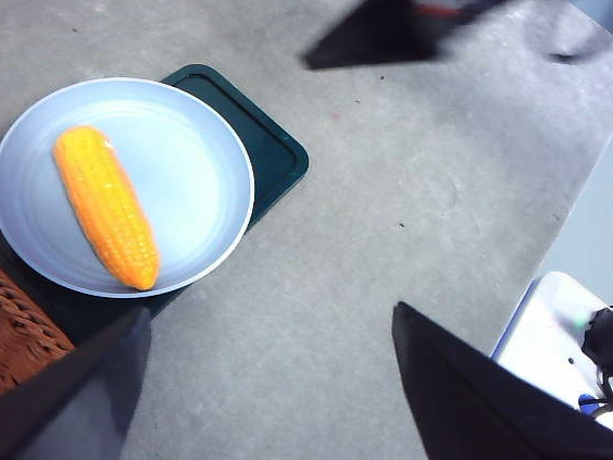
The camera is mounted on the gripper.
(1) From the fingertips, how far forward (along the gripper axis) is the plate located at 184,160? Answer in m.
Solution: Looks like 0.335 m.
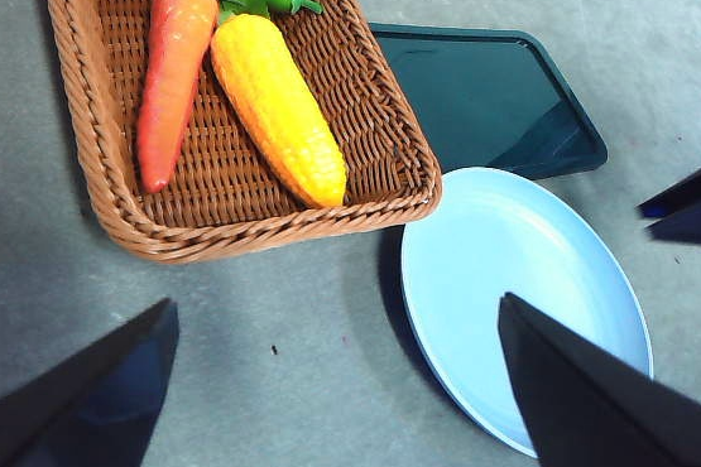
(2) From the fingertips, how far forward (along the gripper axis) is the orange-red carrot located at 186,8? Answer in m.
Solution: Looks like 0.255 m.
